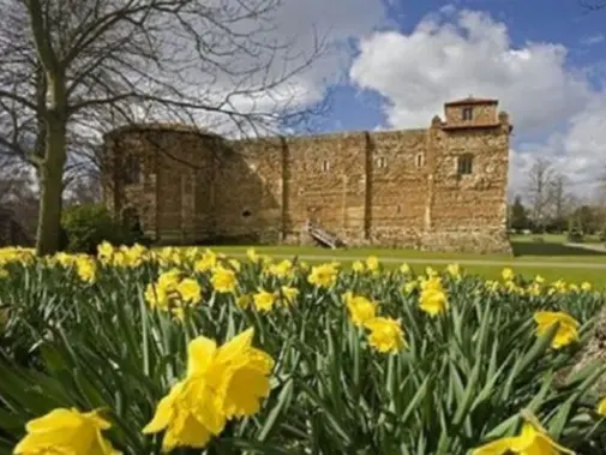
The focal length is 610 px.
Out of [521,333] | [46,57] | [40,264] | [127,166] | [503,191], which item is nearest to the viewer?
[521,333]

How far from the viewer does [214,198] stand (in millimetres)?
39439

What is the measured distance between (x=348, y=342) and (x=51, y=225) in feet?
35.5

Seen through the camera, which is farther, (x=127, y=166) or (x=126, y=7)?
(x=127, y=166)

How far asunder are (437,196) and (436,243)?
9.03 feet

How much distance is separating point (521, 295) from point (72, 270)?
3.39 metres

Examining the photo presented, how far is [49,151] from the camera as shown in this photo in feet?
38.3

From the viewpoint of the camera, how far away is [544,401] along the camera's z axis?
1502 millimetres

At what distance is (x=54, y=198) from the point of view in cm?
1182

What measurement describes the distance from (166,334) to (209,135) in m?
11.2

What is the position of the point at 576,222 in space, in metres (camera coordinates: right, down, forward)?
(30.30, -0.53, 66.06)

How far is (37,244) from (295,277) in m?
8.85

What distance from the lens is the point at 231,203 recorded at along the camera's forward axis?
39.2 meters

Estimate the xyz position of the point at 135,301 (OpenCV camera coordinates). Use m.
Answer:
(-0.86, 0.38, 3.14)

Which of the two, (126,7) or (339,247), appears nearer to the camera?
(126,7)

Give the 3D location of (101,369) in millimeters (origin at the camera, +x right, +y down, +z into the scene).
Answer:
(-536, 377, 1638)

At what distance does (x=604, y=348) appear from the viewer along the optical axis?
7.59 feet

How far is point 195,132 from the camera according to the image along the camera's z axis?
40.7ft

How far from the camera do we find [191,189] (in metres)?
38.7

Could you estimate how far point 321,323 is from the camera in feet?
8.32

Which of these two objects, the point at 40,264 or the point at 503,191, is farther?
the point at 503,191

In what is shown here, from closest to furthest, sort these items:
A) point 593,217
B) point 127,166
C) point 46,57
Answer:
point 46,57 < point 127,166 < point 593,217

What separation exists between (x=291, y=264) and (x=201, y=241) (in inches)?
1369
